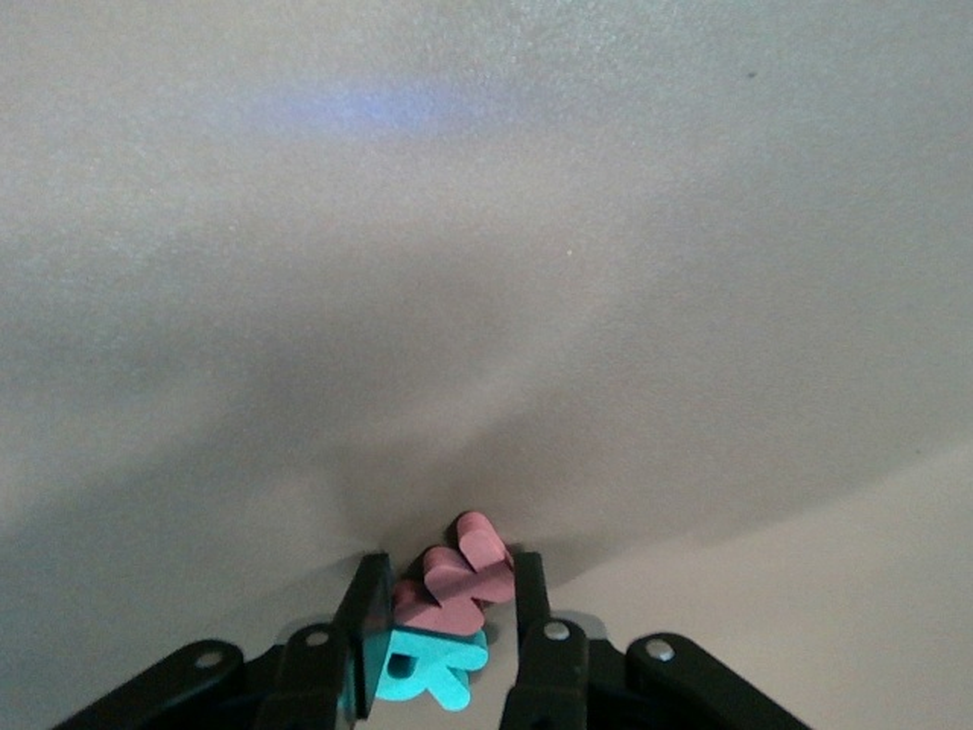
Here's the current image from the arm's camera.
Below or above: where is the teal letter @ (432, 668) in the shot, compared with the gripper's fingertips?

Below.

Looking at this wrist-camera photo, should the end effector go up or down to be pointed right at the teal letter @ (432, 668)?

Down.

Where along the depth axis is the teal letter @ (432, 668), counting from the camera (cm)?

15.8 centimetres.

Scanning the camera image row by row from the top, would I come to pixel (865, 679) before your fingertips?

No.

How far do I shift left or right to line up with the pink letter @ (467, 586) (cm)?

Right 0.5 centimetres.

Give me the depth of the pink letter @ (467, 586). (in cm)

14.9 centimetres.

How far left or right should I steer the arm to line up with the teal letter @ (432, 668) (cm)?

Left 0.5 centimetres.

